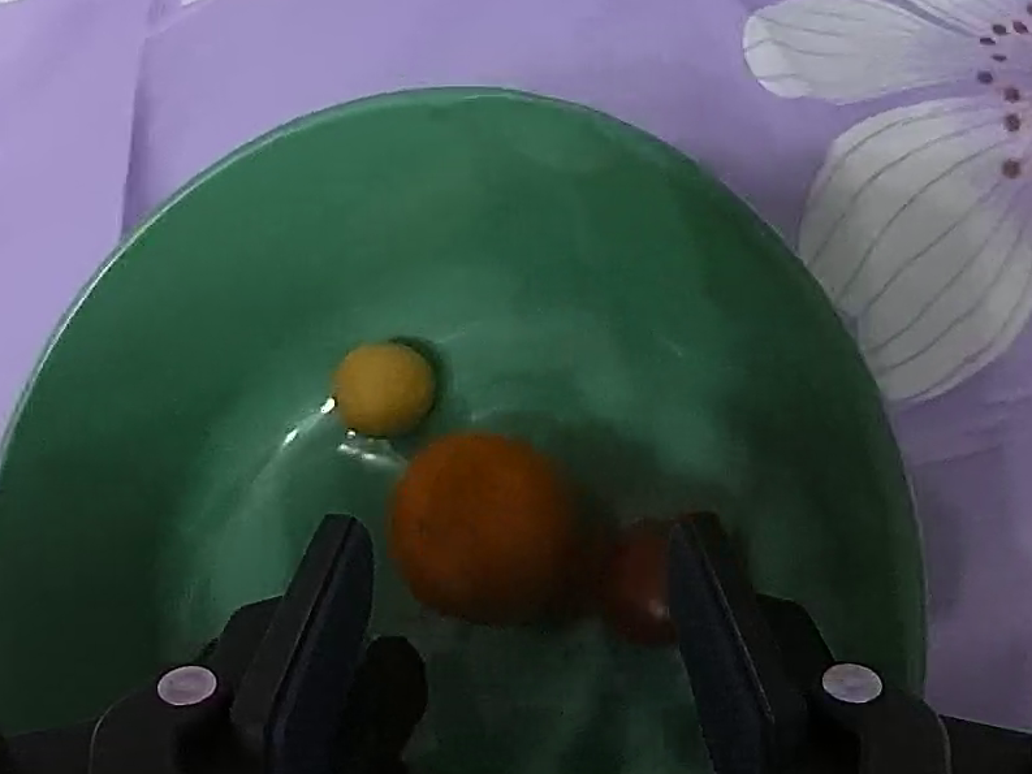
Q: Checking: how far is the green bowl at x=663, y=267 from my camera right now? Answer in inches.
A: 6.4 in.
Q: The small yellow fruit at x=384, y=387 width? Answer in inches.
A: 1.1 in.
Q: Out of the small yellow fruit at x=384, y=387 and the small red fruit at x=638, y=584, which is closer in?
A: The small red fruit.
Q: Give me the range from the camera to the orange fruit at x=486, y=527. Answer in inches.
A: 6.1 in.
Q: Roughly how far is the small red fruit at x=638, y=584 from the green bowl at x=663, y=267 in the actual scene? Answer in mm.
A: 65 mm.
